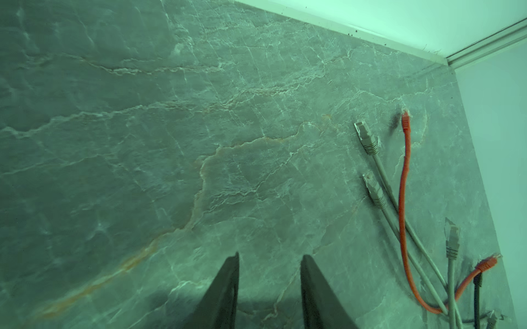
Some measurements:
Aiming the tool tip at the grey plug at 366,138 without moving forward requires 0.121 m to the right and 0.012 m up.
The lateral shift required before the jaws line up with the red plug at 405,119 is 0.201 m to the right.
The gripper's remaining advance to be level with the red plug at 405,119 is 0.198 m.
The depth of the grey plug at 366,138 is 0.221 m.
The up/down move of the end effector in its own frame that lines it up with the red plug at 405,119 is 0.019 m up.
